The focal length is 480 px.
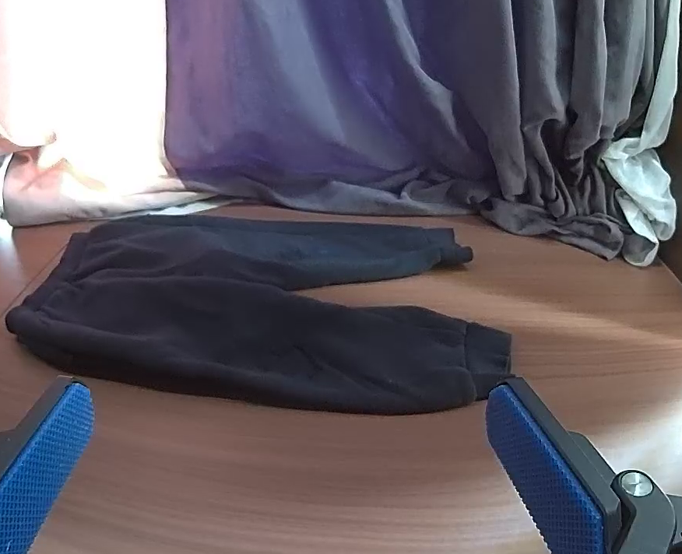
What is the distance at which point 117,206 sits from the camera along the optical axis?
0.704 m

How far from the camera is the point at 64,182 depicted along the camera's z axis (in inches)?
27.75

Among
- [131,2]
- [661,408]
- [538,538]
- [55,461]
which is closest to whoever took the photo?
[55,461]

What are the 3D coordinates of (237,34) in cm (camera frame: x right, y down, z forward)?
(-13.2, -31.8, 56.5)

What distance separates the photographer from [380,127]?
2.404ft

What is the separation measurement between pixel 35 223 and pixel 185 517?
59.8 cm

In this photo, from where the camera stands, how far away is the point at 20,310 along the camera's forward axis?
443 millimetres

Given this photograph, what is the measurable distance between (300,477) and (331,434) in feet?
0.169

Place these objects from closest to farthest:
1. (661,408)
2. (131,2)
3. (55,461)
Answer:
1. (55,461)
2. (661,408)
3. (131,2)

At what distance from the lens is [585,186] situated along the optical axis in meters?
0.663

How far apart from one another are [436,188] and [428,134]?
3.76 inches

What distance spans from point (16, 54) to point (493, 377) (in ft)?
2.453

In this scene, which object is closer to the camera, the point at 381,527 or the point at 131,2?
the point at 381,527

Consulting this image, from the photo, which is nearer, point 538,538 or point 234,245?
point 538,538

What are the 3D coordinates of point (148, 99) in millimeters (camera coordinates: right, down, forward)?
(-300, -278, 676)

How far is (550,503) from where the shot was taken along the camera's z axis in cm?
8.2

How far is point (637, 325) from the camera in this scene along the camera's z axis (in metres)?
0.521

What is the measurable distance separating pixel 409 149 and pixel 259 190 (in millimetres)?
251

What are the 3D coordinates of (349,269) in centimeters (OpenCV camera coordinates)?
(1.1, -0.9, 58.9)

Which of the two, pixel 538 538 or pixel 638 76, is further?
pixel 638 76

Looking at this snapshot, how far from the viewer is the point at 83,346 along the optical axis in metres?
0.416

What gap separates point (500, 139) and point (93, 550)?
2.169ft

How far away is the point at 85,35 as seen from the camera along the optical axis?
0.586 m
